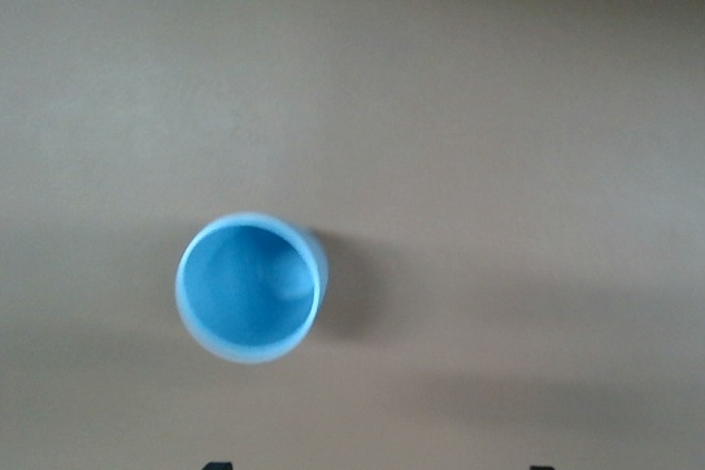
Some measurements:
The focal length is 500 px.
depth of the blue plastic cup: 35.3 cm
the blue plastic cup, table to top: 10.4 cm
